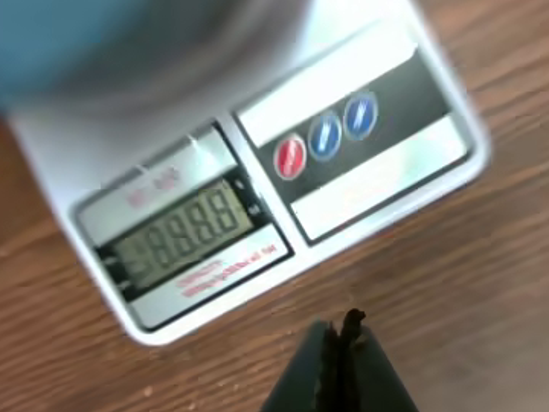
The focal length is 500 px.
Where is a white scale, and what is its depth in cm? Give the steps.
Position in the image: (224, 183)
Opposite edges: (59, 223), (420, 18)
Apparent span = sqrt((420 - 59)^2 + (223 - 18)^2) = 415 px
Physical span ≈ 15.3 cm
Depth = focal length * physical span / apparent span = 500 * 15.3 / 415 = 18.4 cm
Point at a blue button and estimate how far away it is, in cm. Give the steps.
Position in the image: (363, 104)
Opposite edges: (361, 93), (361, 139)
Apparent span = 139 - 93 = 46 px
Physical span ≈ 1.6 cm
Depth = focal length * physical span / apparent span = 500 * 1.6 / 46 = 17.4 cm
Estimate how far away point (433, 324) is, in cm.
18.8
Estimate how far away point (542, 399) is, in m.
0.182
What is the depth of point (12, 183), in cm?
21.5
